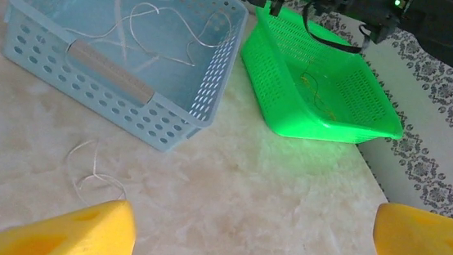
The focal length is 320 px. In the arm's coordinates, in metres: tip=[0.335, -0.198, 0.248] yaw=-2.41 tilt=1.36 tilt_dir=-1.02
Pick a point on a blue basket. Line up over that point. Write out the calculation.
Blue basket: pixel (162, 100)
Where the gripper would land: below the image
Error right in the image ≈ 0.008 m
Error up in the image ≈ 0.176 m
Image right, in the arm's axes = (cos(yaw), sin(yaw)) = (cos(-2.41), sin(-2.41)) = (-0.744, -0.668)
Image up, in the arm's axes = (-sin(yaw), cos(yaw)) = (0.668, -0.744)
Move = error right * image right + error up * image up = 0.008 * (-0.744, -0.668) + 0.176 * (0.668, -0.744) = (0.112, -0.136) m
Goal = tip + move = (0.335, -0.198) + (0.112, -0.136) = (0.447, -0.334) m
Length of the move = sqrt(0.112^2 + (-0.136)^2) = 0.176 m
Already lined up (within 0.02 m)? 0.176 >= 0.02, so no
